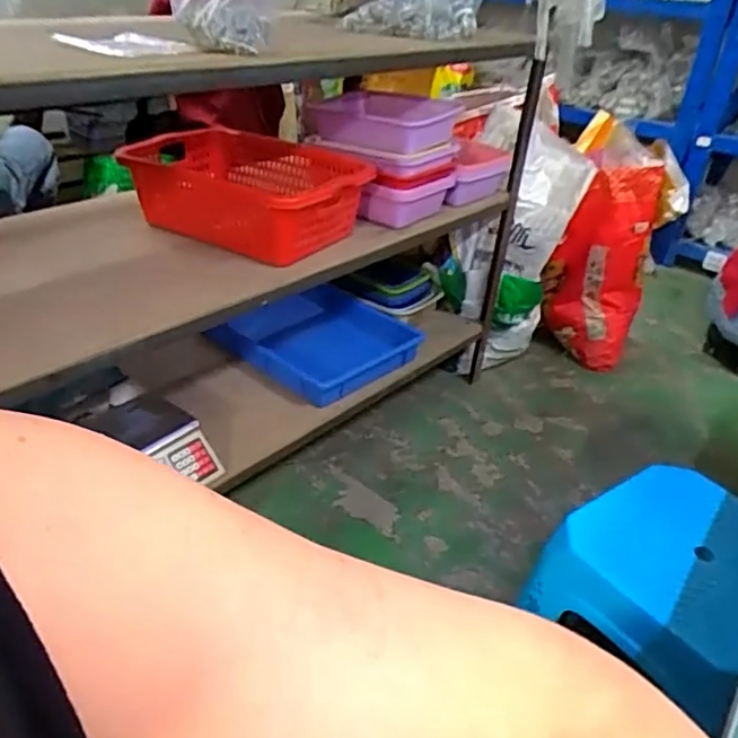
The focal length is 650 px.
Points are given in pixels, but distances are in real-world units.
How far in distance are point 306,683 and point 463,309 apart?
5.706 feet

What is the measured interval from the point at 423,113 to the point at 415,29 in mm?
152

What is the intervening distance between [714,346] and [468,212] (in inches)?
45.48

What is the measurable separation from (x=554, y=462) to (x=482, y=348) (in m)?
0.40

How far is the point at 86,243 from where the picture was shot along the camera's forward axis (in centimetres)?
128.7

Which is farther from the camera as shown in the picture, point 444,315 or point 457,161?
point 444,315

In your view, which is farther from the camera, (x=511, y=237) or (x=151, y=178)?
(x=511, y=237)

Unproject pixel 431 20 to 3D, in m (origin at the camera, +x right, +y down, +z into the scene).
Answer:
(0.117, -0.651, 1.220)

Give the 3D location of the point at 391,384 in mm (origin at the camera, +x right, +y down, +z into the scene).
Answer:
(54, 37, 1600)

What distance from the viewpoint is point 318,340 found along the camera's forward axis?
1.65 m

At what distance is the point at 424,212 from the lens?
1.44 metres

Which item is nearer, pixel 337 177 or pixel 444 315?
pixel 337 177

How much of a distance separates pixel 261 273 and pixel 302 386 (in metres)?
0.35

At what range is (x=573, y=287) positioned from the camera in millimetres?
2040

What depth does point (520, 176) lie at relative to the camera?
1678 mm

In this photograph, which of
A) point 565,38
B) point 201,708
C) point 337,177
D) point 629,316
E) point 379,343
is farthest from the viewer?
point 629,316

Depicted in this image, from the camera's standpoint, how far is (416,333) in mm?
1644

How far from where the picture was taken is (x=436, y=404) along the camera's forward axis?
180.6 cm

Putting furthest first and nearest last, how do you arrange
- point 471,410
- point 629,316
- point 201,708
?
point 629,316 → point 471,410 → point 201,708

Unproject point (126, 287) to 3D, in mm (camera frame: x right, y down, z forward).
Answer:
(-461, -156, 1243)

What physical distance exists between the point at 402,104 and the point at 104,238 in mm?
683

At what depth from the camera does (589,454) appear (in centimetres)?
173.3

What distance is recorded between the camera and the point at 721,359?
2175 mm
